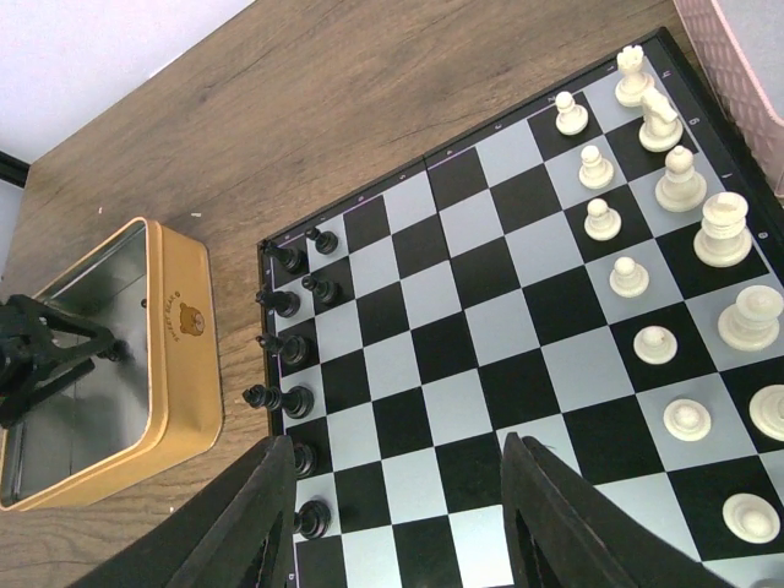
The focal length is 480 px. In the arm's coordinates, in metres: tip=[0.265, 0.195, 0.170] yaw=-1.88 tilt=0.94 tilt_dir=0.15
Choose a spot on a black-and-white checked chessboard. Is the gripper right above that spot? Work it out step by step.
Black-and-white checked chessboard: pixel (478, 327)
Going straight down, the gripper lands at: (561, 475)
Error right in the picture ≈ -0.033 m
Error up in the picture ≈ 0.071 m
Picture right, in the arm's axes = (cos(yaw), sin(yaw)) = (cos(-1.88), sin(-1.88)) = (-0.304, -0.953)
Picture up, in the arm's axes = (-sin(yaw), cos(yaw)) = (0.953, -0.304)
Move = error right × picture right + error up × picture up = -0.033 × (-0.304, -0.953) + 0.071 × (0.953, -0.304) = (0.078, 0.010) m
Goal = tip + move = (0.265, 0.195) + (0.078, 0.010) = (0.343, 0.205) m
Distance to move = √(0.078² + 0.010²) = 0.079 m
Lined up (within 0.02 m)? 0.079 ≥ 0.02, so no
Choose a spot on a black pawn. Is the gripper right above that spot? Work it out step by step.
Black pawn: pixel (314, 517)
Going straight down, the gripper lands at: (561, 475)
Error right in the picture ≈ -0.128 m
Error up in the picture ≈ -0.021 m
Picture right, in the arm's axes = (cos(yaw), sin(yaw)) = (cos(-1.88), sin(-1.88)) = (-0.304, -0.953)
Picture up, in the arm's axes = (-sin(yaw), cos(yaw)) = (0.953, -0.304)
Move = error right × picture right + error up × picture up = -0.128 × (-0.304, -0.953) + (-0.021) × (0.953, -0.304) = (0.019, 0.128) m
Goal = tip + move = (0.265, 0.195) + (0.019, 0.128) = (0.284, 0.323) m
Distance to move = √(0.019² + 0.128²) = 0.129 m
Lined up (within 0.02 m)? 0.129 ≥ 0.02, so no
